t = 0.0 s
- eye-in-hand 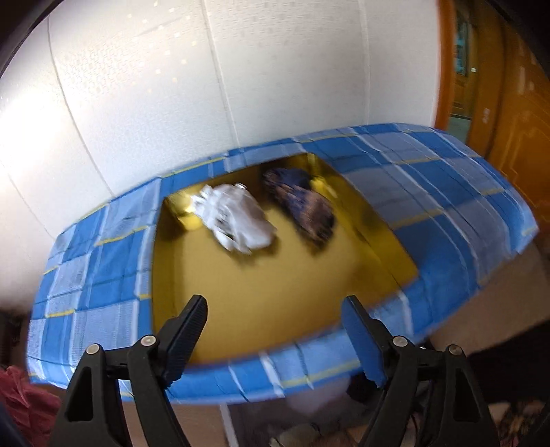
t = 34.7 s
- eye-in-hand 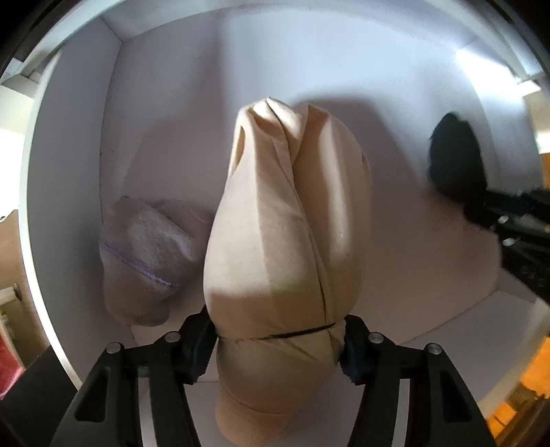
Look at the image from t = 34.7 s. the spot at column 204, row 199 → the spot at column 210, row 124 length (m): 0.071
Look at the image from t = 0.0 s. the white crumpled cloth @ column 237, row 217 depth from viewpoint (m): 0.266
